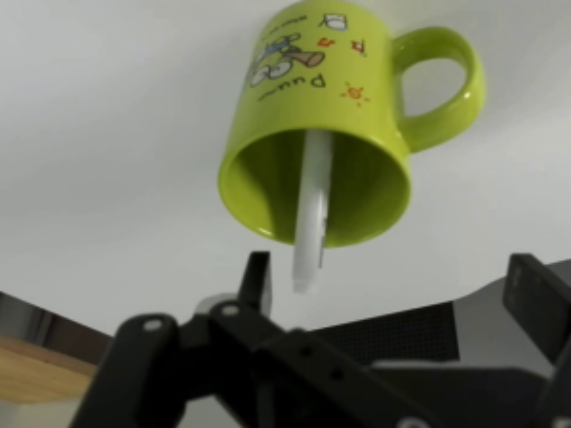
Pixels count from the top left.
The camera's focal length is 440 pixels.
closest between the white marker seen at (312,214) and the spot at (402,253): The white marker seen at (312,214).
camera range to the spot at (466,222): 35.6 cm.
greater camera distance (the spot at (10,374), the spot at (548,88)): The spot at (10,374).
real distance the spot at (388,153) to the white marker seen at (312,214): 4.5 cm.
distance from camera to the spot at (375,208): 21.5 cm.
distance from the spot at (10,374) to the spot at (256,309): 120.9 cm.
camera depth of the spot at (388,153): 17.2 cm.
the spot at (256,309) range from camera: 12.4 cm.
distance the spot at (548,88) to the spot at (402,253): 19.7 cm.
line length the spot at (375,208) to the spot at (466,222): 17.6 cm.
